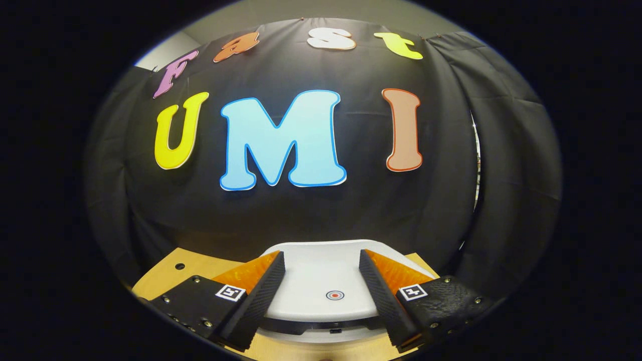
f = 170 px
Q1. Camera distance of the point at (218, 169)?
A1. Looks like 39 centimeters.

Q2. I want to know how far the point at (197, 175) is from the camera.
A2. About 40 centimeters from the camera.

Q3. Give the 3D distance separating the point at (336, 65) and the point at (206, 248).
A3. 91 centimeters

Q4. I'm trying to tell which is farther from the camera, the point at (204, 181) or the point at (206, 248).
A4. The point at (206, 248) is the farther one.

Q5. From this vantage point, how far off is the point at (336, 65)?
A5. Roughly 37 centimeters from the viewpoint.

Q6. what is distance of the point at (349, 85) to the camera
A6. 38 centimeters, roughly.

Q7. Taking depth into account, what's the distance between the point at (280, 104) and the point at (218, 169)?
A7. Estimated: 28 centimeters.

